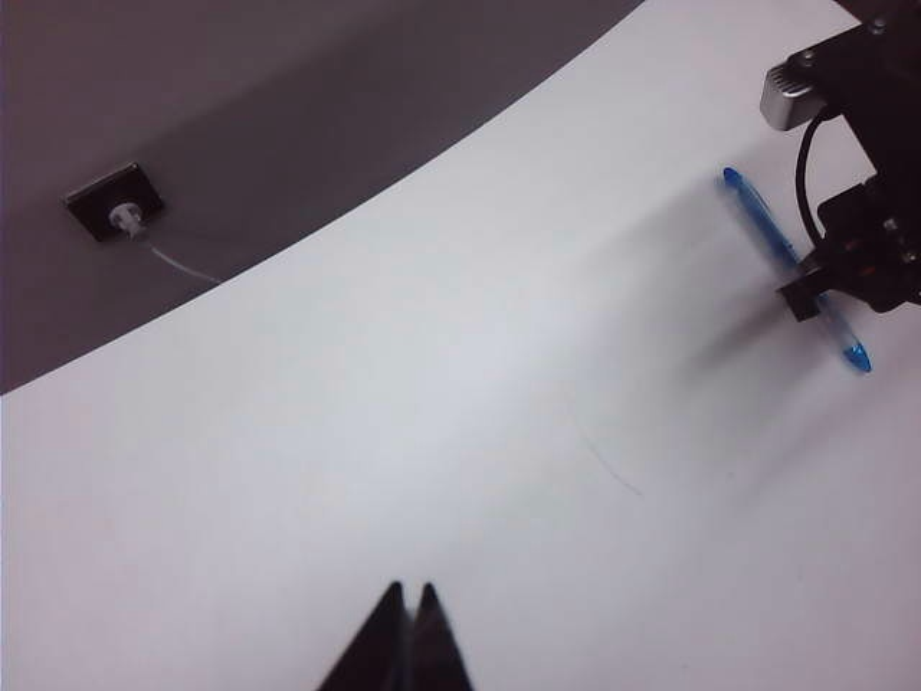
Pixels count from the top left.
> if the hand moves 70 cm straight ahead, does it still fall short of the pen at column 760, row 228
No
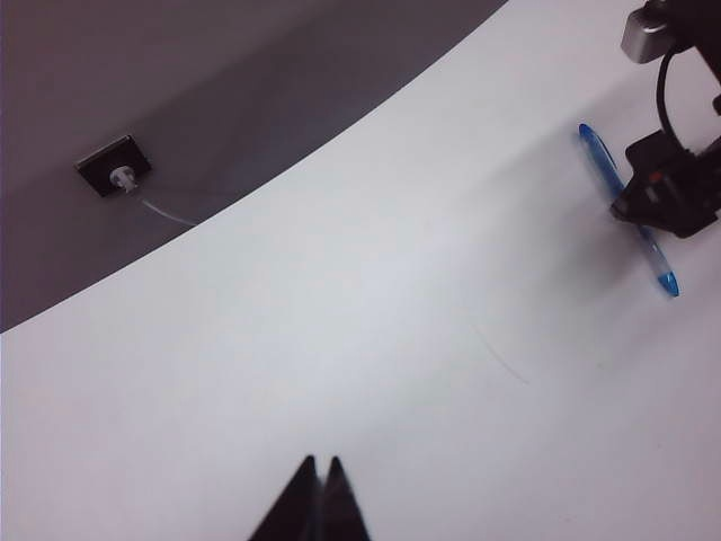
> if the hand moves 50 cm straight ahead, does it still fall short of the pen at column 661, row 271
No
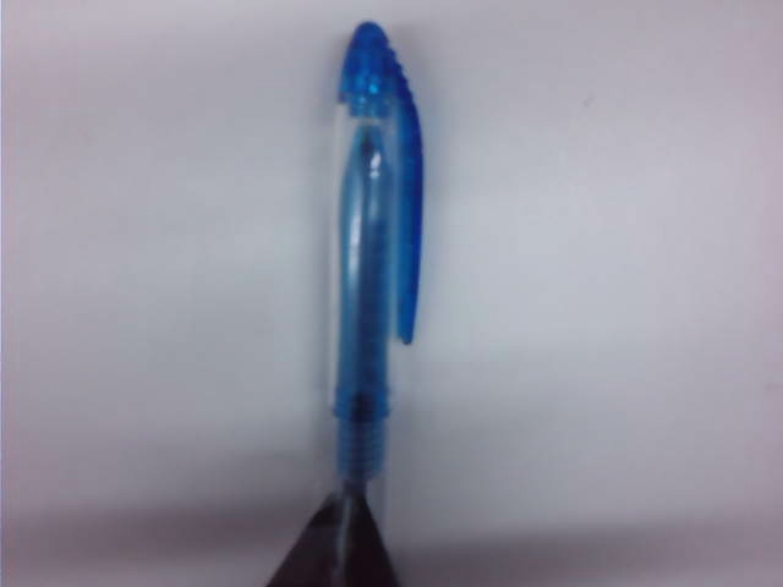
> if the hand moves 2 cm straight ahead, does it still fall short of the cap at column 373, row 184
Yes
